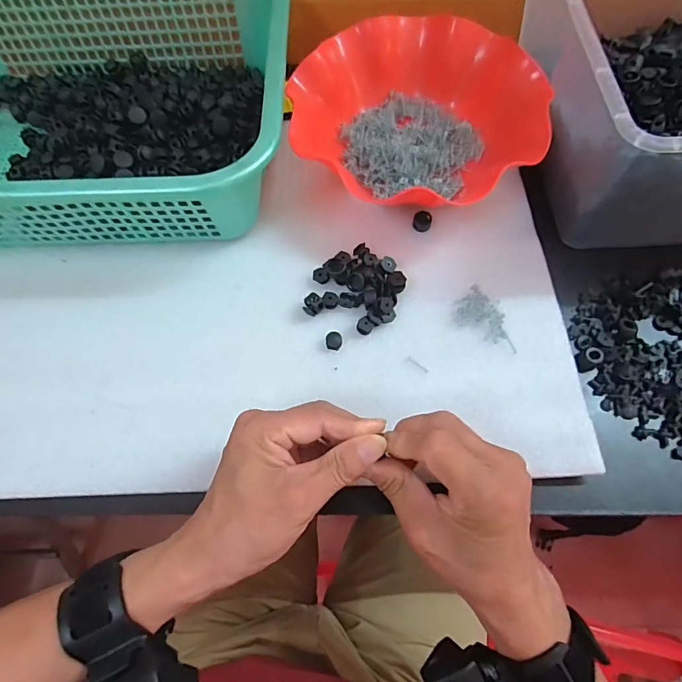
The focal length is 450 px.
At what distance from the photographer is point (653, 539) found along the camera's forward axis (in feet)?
3.130

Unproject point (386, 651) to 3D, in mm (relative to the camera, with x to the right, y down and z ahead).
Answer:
(42, 286, 410)

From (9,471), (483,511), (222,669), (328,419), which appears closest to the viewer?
(483,511)

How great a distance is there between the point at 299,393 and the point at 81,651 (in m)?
0.197

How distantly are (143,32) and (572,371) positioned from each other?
1.784ft

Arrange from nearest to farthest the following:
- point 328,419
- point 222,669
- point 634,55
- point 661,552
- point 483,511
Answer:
point 483,511 < point 328,419 < point 222,669 < point 634,55 < point 661,552

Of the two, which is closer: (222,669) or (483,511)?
(483,511)

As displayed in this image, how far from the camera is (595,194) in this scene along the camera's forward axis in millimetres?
349

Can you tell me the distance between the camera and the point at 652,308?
1.231ft

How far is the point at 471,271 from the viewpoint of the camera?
38.6 cm

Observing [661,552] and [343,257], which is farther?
[661,552]

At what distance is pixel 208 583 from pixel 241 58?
0.519 m

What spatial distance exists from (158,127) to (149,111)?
0.022 meters

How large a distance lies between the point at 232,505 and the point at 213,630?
0.259 metres

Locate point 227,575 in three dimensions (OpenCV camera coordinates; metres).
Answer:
(-0.061, 0.127, 0.241)

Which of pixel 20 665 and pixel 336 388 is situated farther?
pixel 336 388

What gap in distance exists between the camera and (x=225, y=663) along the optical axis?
14.98 inches

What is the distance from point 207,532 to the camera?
0.801ft

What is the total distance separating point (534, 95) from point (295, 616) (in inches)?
20.16

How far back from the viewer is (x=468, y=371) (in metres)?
0.348

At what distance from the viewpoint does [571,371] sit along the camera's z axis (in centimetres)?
34.3

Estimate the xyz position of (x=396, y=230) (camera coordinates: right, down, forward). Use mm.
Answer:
(52, -102, 413)

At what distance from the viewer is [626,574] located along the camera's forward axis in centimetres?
95.9
